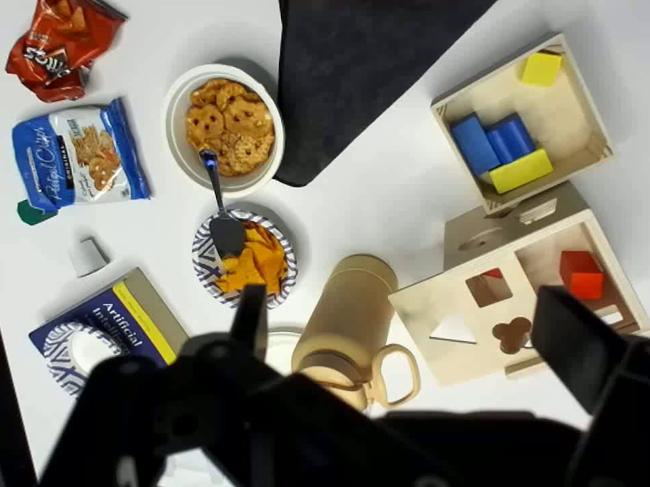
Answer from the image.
The orange chips located at (256,260) is less than 100 centimeters from camera, true? True or false?

True.

Is the camera more than 40 centimeters away from the patterned dish located at (204,260)? True or false?

True.

Where along the depth axis is the surface at (112,118), counting from the camera? Answer in cm. No need to be exact.

64 centimeters.

Depth reading at the surface at (619,316)? Answer in cm. No need to be exact.

51 centimeters.

